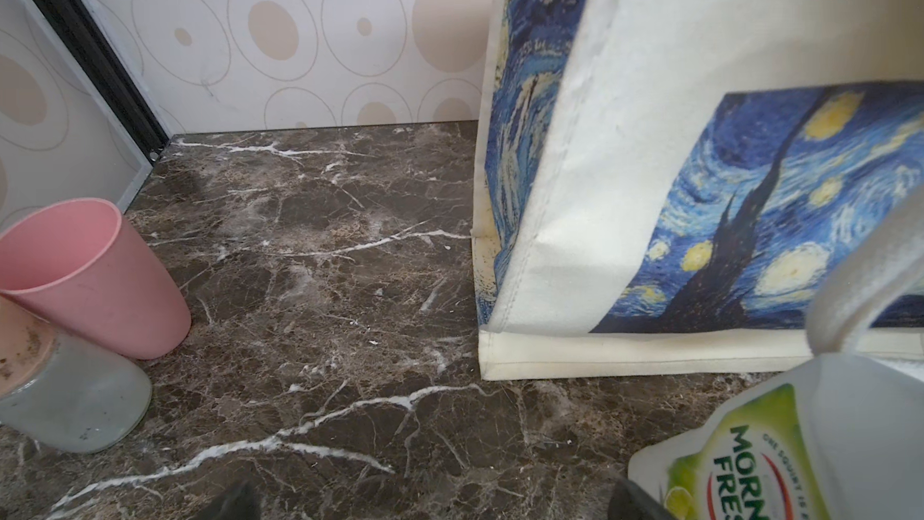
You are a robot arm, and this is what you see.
The cork-topped jar at <45, 381>, left or right of the fingertips, and how much, in cm? -> Looks like 22.7cm to the left.
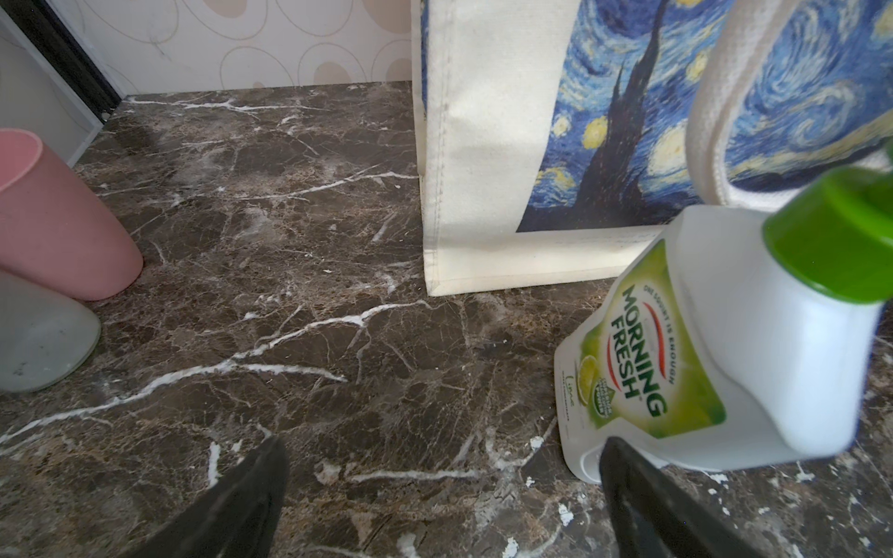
The pink cup, left or right of the fingertips, and how much, in cm? -> Looks like 26.7cm to the left.
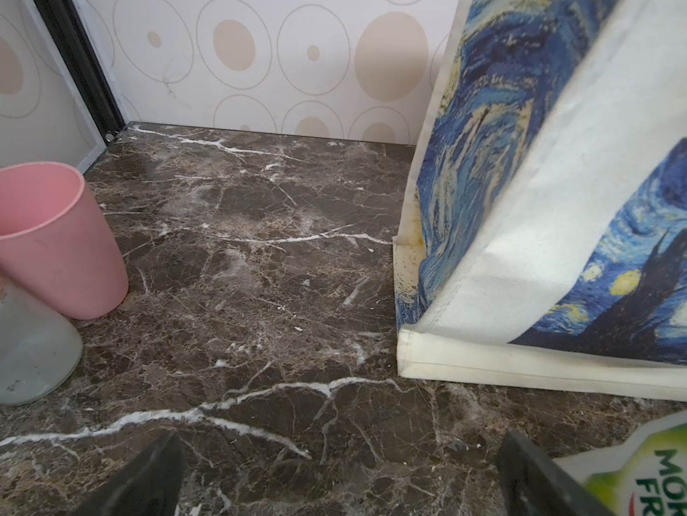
The pink cup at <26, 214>, left or right of the fingertips, and how much, in cm? -> Looks like 24.0cm to the left.
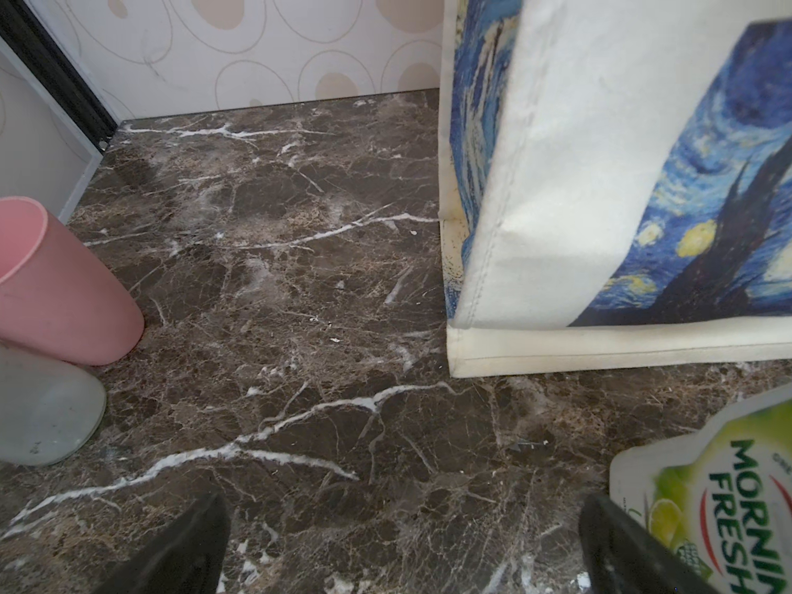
The pink cup, left or right of the fingertips, and how much, in cm? -> Looks like 21.9cm to the left.
